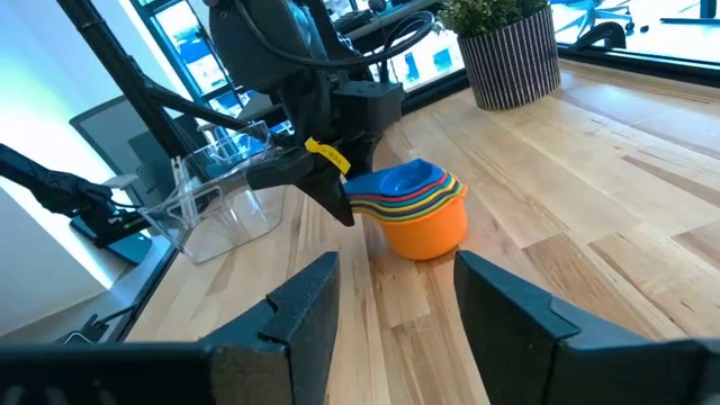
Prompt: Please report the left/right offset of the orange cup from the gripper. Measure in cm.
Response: right 3.9

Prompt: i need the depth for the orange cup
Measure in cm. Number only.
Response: 32.6

